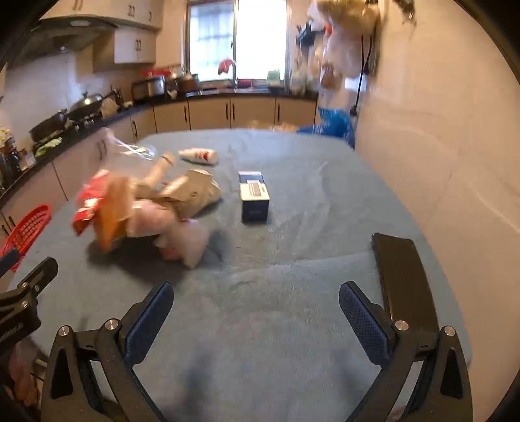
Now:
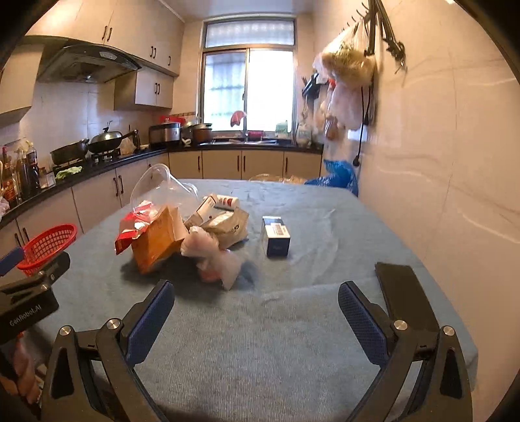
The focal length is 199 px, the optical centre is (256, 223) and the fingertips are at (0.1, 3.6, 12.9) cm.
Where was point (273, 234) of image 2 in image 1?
[248, 196]
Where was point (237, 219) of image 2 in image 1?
[195, 185]
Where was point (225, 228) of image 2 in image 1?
[179, 197]
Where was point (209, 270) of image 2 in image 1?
[169, 247]
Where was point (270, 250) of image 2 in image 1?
[246, 214]
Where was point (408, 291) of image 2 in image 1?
[409, 274]
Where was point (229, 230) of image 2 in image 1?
[186, 199]
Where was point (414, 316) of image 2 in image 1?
[411, 305]
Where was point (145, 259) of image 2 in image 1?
[103, 239]
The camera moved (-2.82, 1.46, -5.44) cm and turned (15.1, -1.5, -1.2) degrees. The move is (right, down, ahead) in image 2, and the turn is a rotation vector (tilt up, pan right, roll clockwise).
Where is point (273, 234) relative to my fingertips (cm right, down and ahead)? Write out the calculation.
Same point in image 1: (248, 196)
Lens distortion: small
With the camera's turn undone = (248, 196) rotated by (-15.1, 1.5, 1.2) degrees = (253, 249)
Disparity in x = 253 - 273 = -20 px
Pixels from centre = 253 - 256 = -3 px
Depth = (focal length × move right - pixels from centre × move ahead) / disparity = (199 × (-2.82) - (-3) × (-5.44)) / (-20) = (-561.18 - 16.32) / (-20) = -577.5 / (-20) = 28.9 cm
Right of the camera = (x - centre x) × depth / focal length = (273 - 256) × 28.9 / 199 = 2.5 cm
Down from the camera = (y - centre y) × depth / focal length = (234 - 223) × 28.9 / 199 = 1.6 cm
From the fingertips = (right, down, depth) - fingertips = (2.5, 1.6, 28.9) - (0.1, 3.6, 12.9) = (2.4, -2.0, 16.0) cm
Would closing now pinch that exact spot? no
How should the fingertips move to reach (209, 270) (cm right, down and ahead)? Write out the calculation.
Same point in image 1: (169, 247)
Lens distortion: too large to triangulate
Depth by eye ≈ 23.2 cm
Right of the camera ≈ -5.6 cm
Down from the camera ≈ 5.7 cm
From the fingertips = (right, down, depth) - fingertips = (-5.6, 5.7, 23.2) - (0.1, 3.6, 12.9) = (-5.7, 2.1, 10.3) cm
Would closing now pinch that exact spot? no
